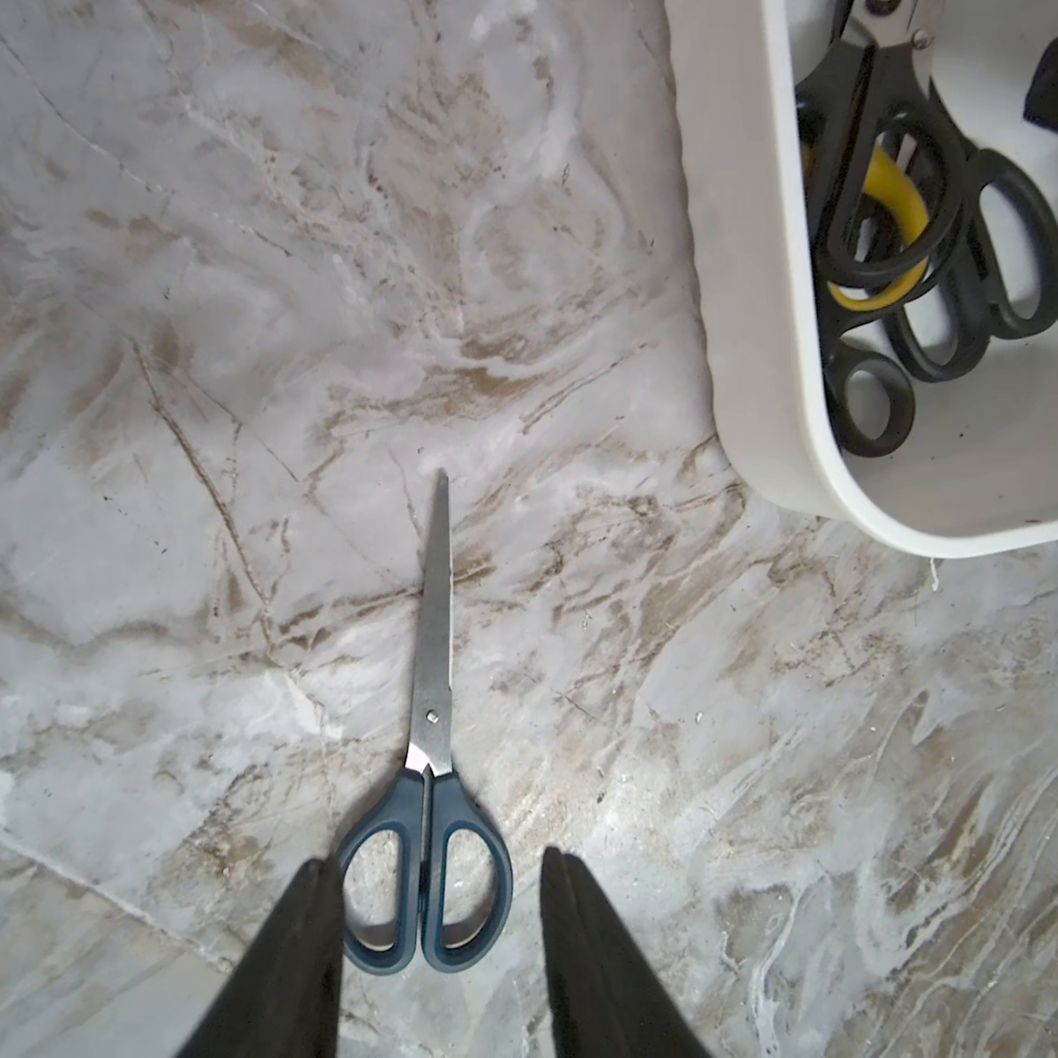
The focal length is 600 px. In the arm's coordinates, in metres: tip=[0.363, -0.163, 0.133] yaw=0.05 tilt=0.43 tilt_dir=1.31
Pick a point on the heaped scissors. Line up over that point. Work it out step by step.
Heaped scissors: at (423, 809)
Spot straight below the gripper: (402, 676)
Error right in the picture ≈ 0.007 m
Error up in the picture ≈ -0.043 m
Picture right, in the arm's axes = (cos(yaw), sin(yaw)) = (cos(0.05), sin(0.05)) = (0.999, 0.050)
Picture up, in the arm's axes = (-sin(yaw), cos(yaw)) = (-0.050, 0.999)
Move = error right × picture right + error up × picture up = 0.007 × (0.999, 0.050) + (-0.043) × (-0.050, 0.999) = (0.009, -0.043) m
New position = tip + move = (0.363, -0.163) + (0.009, -0.043) = (0.372, -0.206) m
Length of the move = √(0.009² + (-0.043)²) = 0.044 m
Lined up to begin with (within 0.02 m)? 0.044 ≥ 0.02, so no
